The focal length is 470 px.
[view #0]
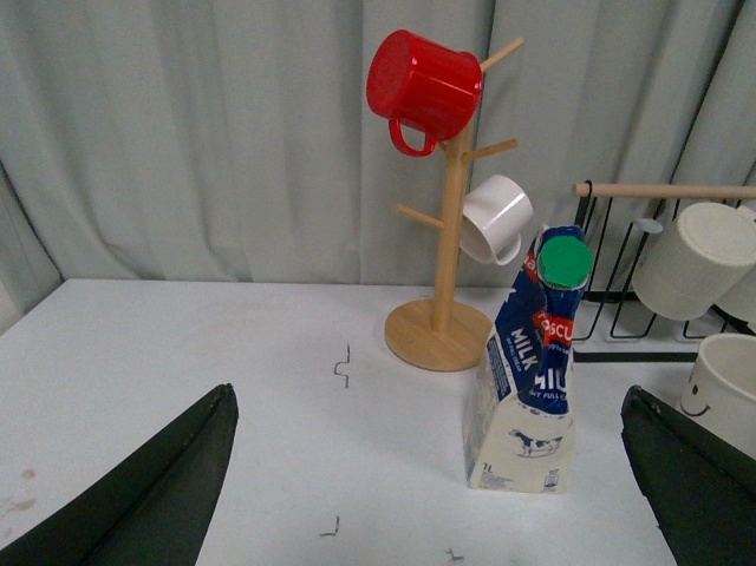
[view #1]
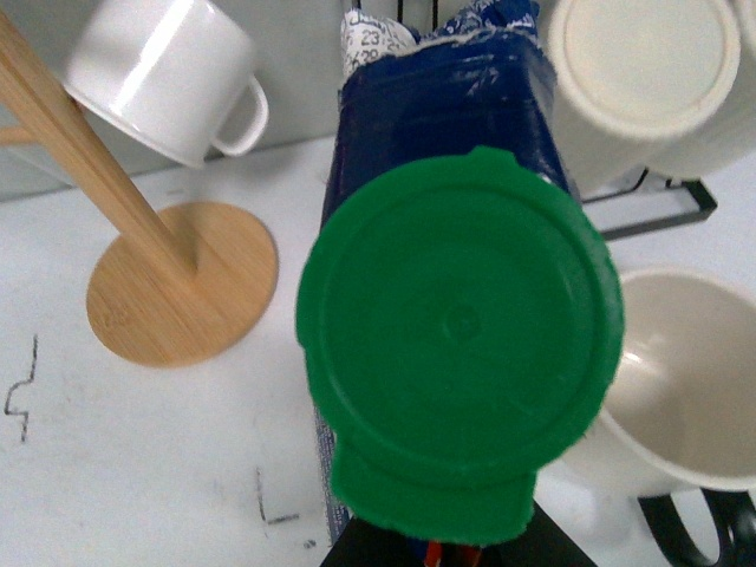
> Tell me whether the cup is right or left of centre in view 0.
right
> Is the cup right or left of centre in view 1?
left
